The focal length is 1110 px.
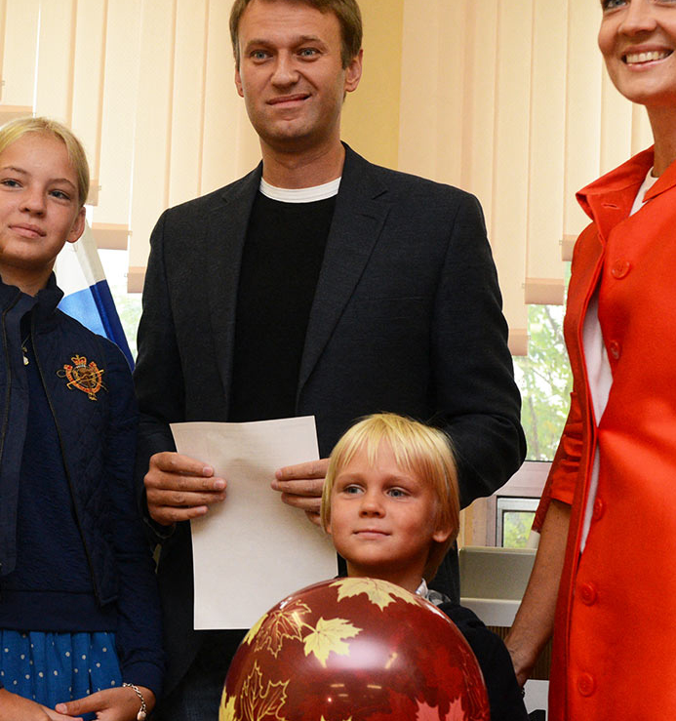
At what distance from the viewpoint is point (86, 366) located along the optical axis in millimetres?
1683

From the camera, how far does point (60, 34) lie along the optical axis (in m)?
3.31

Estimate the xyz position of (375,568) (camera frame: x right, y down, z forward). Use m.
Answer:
(0.05, 0.26, 1.40)

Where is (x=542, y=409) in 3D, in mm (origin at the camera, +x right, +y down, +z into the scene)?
(651, 155, 3512)

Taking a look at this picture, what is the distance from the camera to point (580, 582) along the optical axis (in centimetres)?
132

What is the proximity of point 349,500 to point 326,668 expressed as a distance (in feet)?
1.52

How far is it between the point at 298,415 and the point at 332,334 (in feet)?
0.42

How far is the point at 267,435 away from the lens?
4.93 ft

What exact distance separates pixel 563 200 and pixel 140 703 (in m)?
2.11

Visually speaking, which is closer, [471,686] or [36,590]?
[471,686]

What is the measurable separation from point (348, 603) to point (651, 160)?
788mm

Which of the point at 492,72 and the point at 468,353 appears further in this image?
the point at 492,72

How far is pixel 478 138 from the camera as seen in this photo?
323 cm

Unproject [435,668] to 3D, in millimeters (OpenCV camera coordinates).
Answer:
(88, 279, 1005)

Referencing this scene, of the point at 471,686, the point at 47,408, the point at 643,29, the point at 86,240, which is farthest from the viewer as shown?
the point at 86,240

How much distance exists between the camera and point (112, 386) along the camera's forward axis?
1.71 meters

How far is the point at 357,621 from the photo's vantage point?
100cm

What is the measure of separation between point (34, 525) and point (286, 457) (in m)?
0.36

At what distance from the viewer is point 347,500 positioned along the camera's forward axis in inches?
56.4

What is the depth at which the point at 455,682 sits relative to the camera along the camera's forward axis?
1.02m

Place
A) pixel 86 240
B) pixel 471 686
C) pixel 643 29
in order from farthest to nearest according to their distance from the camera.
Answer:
pixel 86 240
pixel 643 29
pixel 471 686

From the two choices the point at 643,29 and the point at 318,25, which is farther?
the point at 318,25

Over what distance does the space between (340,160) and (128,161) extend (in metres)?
1.65
